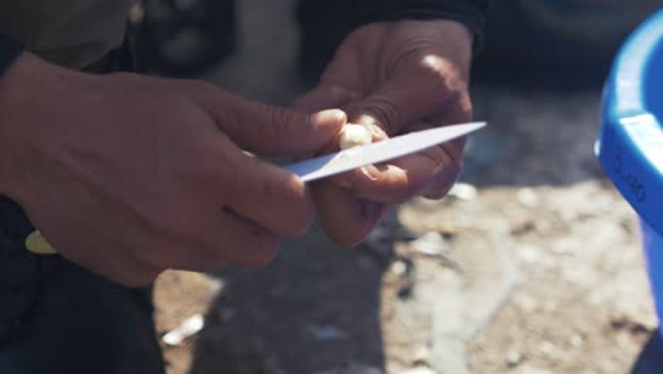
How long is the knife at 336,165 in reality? 19.7cm
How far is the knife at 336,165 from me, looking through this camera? 56.5cm
